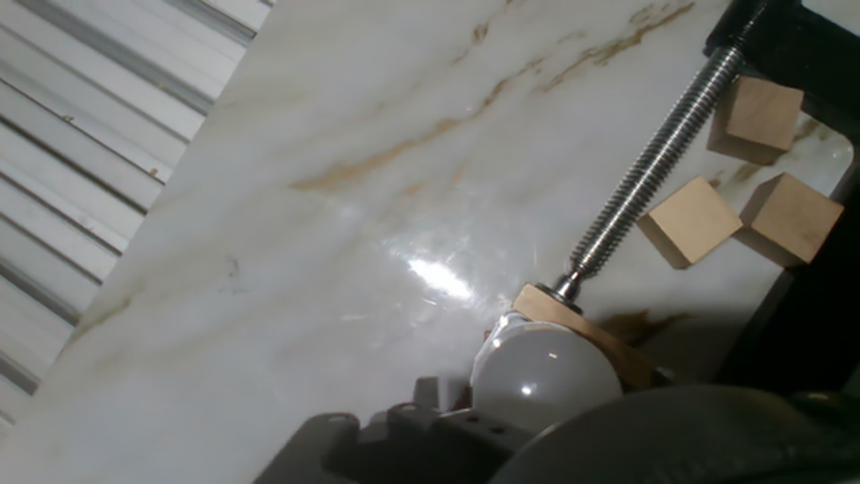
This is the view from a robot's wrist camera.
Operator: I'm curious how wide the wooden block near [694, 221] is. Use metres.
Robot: roughly 0.04 m
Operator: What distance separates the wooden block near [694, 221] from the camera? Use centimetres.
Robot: roughly 28 cm
